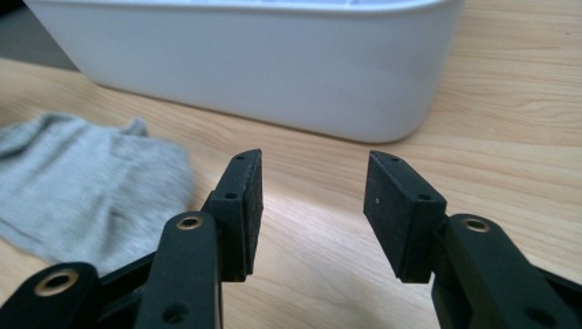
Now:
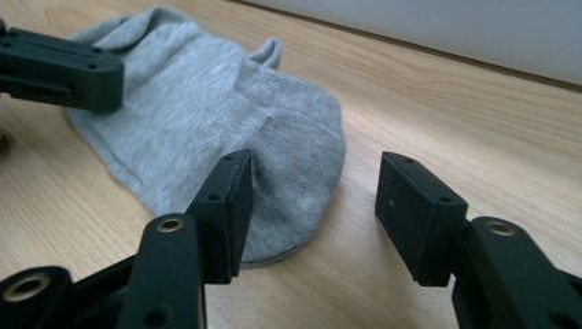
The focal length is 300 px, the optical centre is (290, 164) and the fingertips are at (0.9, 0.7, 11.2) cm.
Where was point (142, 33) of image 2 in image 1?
[34, 134]
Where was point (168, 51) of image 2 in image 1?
[58, 143]
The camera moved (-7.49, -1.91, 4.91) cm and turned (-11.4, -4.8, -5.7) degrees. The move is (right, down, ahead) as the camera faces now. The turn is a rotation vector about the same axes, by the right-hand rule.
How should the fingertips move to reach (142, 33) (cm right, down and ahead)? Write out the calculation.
Match in image 1: (34, 134)
Lens distortion: small
With the camera's turn undone = (34, 134) rotated by (11.4, 4.8, 5.7) degrees = (71, 52)
Shift in x = 71 - 142 = -71 px
Pixels from centre = 71 - 290 = -219 px
Depth = (focal length × move right - pixels from centre × move ahead) / shift = (300 × (-7.49) - (-219) × 4.91) / (-71) = (-2247 - (-1075.29)) / (-71) = -1171.71 / (-71) = 16.5 cm
Right of the camera ≈ -8.3 cm
Down from the camera ≈ -7.3 cm
From the fingertips = (right, down, depth) - fingertips = (-8.3, -7.3, 16.5) - (0.9, 0.7, 11.2) = (-9.2, -8.0, 5.3) cm
Between the fingers? no
